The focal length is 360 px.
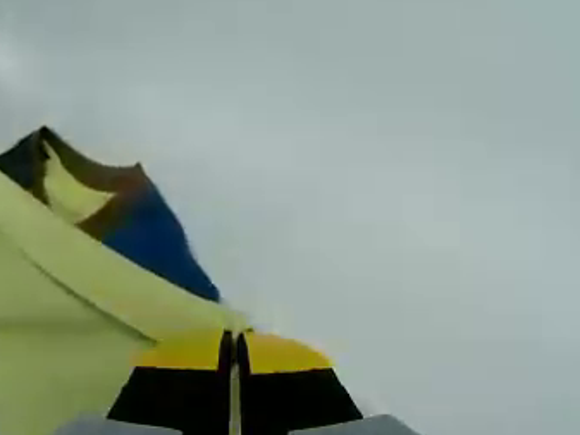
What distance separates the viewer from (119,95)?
0.250m

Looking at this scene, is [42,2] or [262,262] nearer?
[262,262]

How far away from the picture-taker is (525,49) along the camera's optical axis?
15.9 centimetres

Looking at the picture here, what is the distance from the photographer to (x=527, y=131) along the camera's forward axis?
14.8cm

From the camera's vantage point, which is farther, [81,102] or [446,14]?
[81,102]

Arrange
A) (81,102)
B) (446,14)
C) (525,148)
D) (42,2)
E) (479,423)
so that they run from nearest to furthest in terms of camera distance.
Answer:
1. (479,423)
2. (525,148)
3. (446,14)
4. (81,102)
5. (42,2)

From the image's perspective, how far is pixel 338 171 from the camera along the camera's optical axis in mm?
174

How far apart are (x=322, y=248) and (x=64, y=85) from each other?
299 mm

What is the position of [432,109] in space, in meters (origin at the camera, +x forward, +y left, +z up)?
(0.168, -0.073, 0.052)

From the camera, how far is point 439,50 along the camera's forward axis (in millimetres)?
176

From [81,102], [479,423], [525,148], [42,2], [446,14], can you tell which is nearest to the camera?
[479,423]

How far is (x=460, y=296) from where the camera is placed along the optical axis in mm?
139

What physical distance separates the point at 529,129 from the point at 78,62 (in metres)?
0.378

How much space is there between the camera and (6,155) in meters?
0.266

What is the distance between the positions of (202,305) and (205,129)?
105 mm

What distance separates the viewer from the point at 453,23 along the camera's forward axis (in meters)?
0.178

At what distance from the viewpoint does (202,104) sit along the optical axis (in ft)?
0.713

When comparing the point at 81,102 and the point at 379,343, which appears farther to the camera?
the point at 81,102

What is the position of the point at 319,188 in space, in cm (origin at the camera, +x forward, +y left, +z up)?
(17.5, -1.4, 1.4)

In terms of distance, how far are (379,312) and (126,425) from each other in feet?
0.368

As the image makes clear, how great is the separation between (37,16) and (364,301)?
61.1cm

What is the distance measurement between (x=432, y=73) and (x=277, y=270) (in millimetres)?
130

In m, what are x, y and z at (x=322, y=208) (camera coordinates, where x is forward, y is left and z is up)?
(0.171, -0.015, 0.004)
